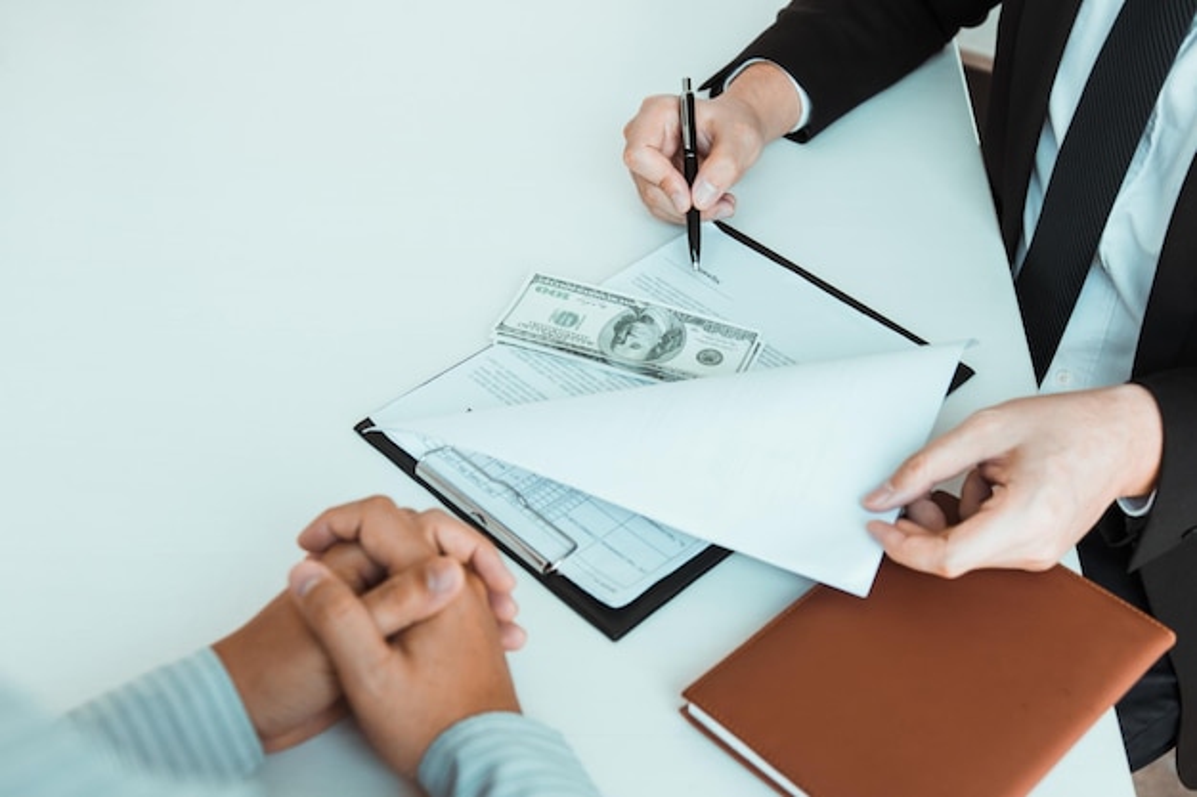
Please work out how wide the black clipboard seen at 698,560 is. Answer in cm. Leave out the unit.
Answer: 23.6
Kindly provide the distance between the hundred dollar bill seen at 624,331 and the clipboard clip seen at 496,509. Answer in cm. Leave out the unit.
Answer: 16.2
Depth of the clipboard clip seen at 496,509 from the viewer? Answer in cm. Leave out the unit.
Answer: 95.6
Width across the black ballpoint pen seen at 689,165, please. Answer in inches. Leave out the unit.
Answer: 0.4
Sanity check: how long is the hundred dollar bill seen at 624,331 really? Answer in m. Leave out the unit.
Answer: 0.153
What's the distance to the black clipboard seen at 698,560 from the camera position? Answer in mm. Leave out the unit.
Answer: 932
